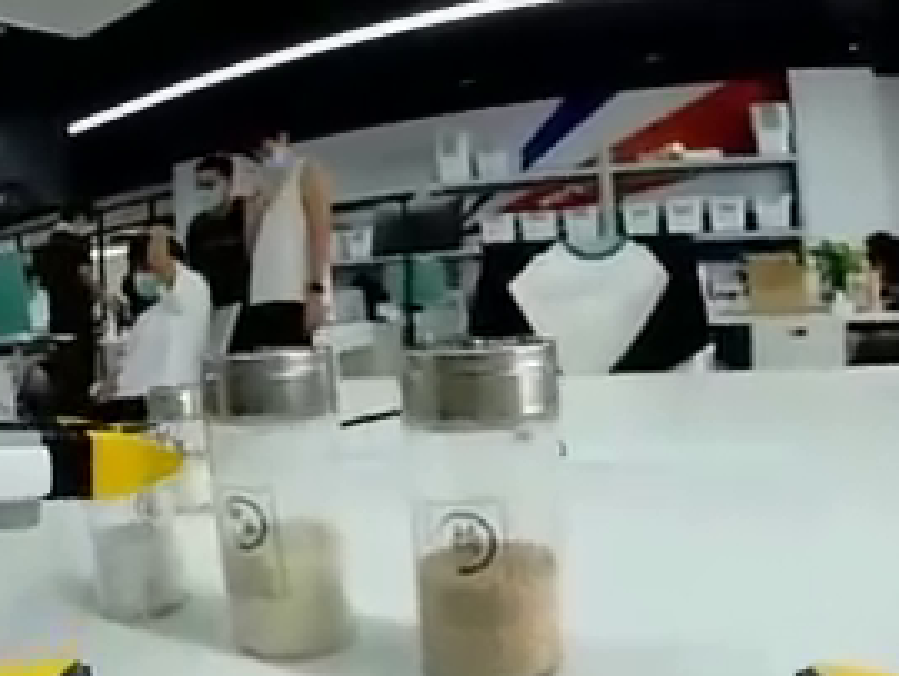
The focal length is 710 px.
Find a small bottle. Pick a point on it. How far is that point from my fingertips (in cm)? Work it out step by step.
Where the fingertips would meet: pixel (499, 652), depth ≈ 12.8 cm
Small bottle: pixel (484, 407), depth ≈ 21.9 cm
Forward = object depth − fingertip depth = 21.9 − 12.8 = 9.1 cm
Right of the fingertips ≈ 0.2 cm
Down from the fingertips ≈ -4.1 cm
Distance = √(forward² + right² + down²) = √(9.1² + 0.2² + (-4.1)²) = 10.0 cm
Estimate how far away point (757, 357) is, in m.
2.691
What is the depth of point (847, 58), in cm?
403.8
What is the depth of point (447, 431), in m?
0.224
